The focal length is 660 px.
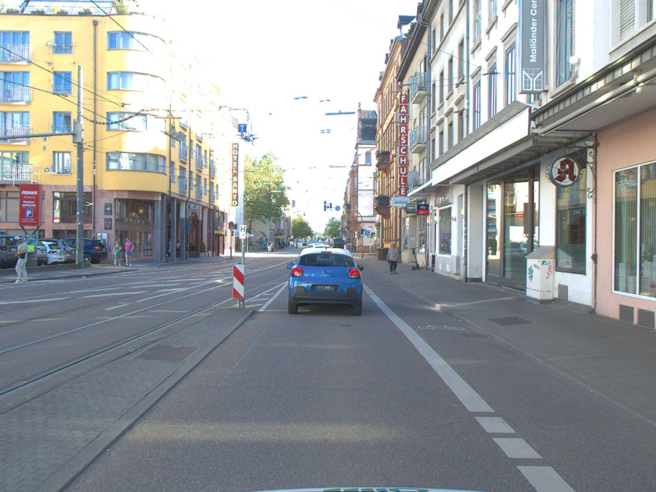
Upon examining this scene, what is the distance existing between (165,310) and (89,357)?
645 cm

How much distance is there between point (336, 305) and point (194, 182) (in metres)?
48.8

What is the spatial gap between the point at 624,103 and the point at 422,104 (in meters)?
29.0

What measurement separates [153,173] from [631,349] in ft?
141

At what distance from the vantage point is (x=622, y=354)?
900 centimetres

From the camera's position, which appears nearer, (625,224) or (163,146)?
(625,224)

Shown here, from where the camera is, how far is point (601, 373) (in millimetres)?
7972

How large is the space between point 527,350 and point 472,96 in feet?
56.3

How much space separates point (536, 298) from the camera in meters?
16.4

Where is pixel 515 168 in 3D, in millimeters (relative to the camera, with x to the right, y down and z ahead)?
(5548, -2185, 19421)

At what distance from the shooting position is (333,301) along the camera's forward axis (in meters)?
14.3

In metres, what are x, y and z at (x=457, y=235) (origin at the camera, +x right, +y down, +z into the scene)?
(5.55, -0.43, 28.25)

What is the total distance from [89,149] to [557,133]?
133ft

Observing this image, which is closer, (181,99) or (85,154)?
(85,154)

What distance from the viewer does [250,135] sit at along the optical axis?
2594 cm

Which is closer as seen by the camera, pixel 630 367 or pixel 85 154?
pixel 630 367

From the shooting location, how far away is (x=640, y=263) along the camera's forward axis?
11.5 m

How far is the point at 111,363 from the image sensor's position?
8023 mm

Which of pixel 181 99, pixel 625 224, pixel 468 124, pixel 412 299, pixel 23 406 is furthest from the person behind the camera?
pixel 181 99

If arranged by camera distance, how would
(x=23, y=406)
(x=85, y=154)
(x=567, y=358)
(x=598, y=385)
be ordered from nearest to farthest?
1. (x=23, y=406)
2. (x=598, y=385)
3. (x=567, y=358)
4. (x=85, y=154)

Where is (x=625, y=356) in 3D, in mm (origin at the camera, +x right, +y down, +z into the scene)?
(3946, 1405, 8728)

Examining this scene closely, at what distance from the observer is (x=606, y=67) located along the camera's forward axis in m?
9.17

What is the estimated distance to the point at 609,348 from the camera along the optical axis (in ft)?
30.8
